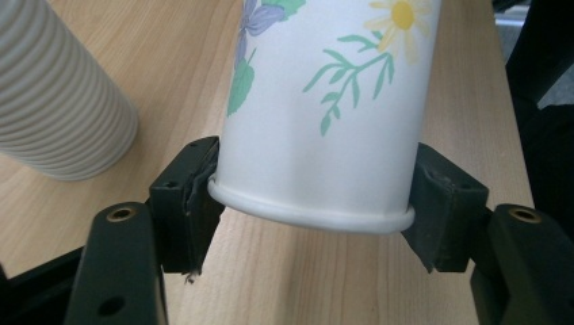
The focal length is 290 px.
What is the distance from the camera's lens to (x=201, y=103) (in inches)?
8.39

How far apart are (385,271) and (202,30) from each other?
0.749 feet

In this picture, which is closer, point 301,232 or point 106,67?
point 301,232

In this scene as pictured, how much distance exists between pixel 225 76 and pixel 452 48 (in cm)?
17.7

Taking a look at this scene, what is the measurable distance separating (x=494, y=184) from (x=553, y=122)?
6.48 inches

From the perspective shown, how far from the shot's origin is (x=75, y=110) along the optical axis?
15.3 cm

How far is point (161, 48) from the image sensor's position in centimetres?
23.9

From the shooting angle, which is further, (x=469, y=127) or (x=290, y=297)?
(x=469, y=127)

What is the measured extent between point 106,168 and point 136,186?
0.024 meters

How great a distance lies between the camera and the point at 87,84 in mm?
157

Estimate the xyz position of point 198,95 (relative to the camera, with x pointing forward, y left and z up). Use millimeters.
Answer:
(216, 65, 50)

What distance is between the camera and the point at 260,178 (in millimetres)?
61

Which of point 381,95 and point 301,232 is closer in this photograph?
point 381,95

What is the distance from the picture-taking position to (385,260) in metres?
0.162

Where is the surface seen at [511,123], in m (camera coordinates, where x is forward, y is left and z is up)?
(0.196, -0.151, 0.026)

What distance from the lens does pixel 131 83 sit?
0.224 meters

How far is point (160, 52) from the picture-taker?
0.778ft

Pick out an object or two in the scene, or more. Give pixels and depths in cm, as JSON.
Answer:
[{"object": "cup", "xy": [324, 115], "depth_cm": 5.8}]
